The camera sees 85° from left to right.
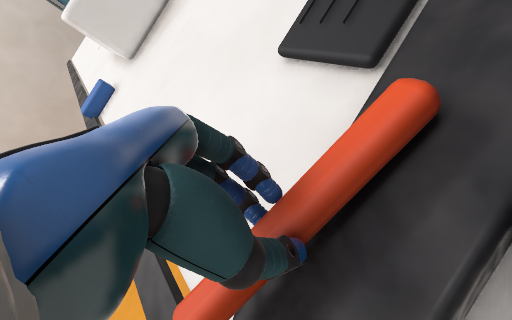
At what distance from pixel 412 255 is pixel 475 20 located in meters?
0.155

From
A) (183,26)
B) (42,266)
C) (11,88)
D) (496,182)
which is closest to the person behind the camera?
(42,266)

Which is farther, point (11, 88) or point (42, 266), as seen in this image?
point (11, 88)

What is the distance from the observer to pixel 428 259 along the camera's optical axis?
14.7 centimetres

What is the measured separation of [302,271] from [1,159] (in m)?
0.172

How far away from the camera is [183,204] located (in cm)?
8.3

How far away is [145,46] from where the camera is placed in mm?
924

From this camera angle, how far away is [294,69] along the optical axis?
358 mm

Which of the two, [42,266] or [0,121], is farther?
[0,121]

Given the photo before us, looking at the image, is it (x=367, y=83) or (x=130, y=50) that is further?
(x=130, y=50)

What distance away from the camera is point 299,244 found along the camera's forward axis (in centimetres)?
15.4

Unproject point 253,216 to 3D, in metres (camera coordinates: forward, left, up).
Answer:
(0.188, 0.002, -0.038)

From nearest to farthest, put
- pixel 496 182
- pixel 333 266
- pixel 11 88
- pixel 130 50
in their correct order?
pixel 496 182 < pixel 333 266 < pixel 130 50 < pixel 11 88

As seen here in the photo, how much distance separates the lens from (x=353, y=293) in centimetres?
16.4

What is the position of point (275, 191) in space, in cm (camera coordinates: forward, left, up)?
(18.3, -1.3, -2.0)

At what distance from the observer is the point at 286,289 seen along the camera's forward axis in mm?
193

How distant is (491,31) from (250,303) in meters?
0.238

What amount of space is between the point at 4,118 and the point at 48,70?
2.485ft

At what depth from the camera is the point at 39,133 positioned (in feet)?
11.714

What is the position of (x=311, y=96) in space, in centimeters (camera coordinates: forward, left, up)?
(31.8, -6.3, 7.2)

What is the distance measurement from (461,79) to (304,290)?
164mm

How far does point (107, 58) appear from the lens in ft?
4.317
